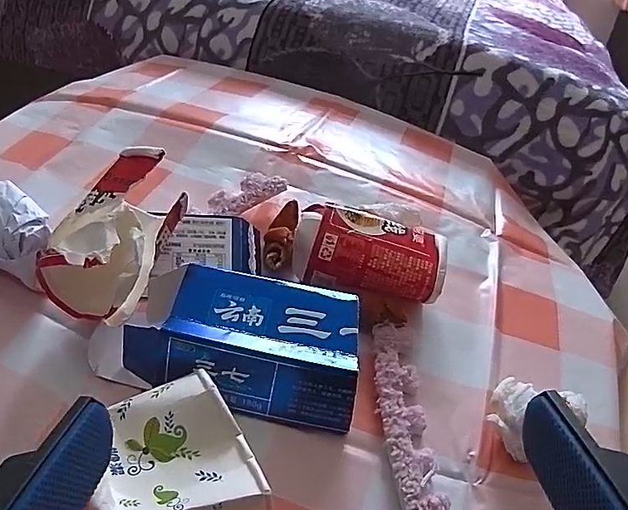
The estimated depth of point (264, 14) from the camera is 24.2 inches.
Of the crumpled paper ball at (5, 225) and the squashed paper cup at (179, 463), the camera is closer to the squashed paper cup.
Relative to the camera, the purple-quilted bed at (329, 42) sits at a depth of 23.6 inches.
Measured from the camera, the red noodle cup at (379, 258) is 12.7 inches away.
The distance from the camera to the pink knitted strip at (408, 458) is 9.7 inches.
